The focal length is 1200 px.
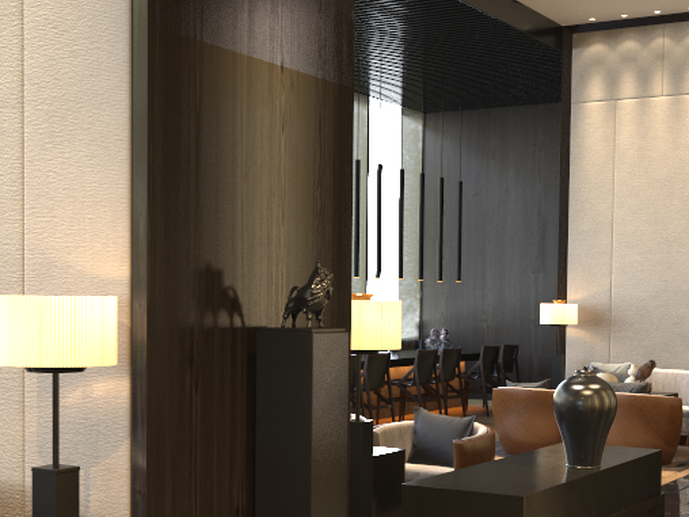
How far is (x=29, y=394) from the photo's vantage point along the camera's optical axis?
4.13 metres

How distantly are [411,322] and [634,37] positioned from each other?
5848 millimetres

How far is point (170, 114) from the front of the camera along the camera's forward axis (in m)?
3.95

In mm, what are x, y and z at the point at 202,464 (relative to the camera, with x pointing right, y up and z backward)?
(-484, -703, -4059)

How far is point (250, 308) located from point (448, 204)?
1247 centimetres

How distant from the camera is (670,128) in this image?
1202cm

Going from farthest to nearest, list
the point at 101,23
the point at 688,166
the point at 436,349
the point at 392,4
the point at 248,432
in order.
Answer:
the point at 436,349 → the point at 688,166 → the point at 392,4 → the point at 248,432 → the point at 101,23

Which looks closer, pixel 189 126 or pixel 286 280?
pixel 189 126

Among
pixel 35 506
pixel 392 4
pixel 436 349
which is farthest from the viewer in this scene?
pixel 436 349

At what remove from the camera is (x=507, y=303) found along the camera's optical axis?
16.1 m

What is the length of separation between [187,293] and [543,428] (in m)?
6.52

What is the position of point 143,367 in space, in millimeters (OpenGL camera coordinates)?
(-646, -349, -3843)

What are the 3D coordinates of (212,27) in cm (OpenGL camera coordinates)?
(-45, 77, -415)

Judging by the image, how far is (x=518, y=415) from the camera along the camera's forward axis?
33.0ft

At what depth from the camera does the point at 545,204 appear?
15.9 metres

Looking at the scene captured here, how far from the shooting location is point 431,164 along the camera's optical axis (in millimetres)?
16783

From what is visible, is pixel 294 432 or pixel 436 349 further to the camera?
pixel 436 349

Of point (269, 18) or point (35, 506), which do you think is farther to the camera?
point (269, 18)

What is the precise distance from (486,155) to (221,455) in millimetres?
12603

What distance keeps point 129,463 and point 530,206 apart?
1259 centimetres

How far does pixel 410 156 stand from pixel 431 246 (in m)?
1.29

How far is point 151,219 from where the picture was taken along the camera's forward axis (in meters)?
3.86

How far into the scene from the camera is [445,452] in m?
6.98
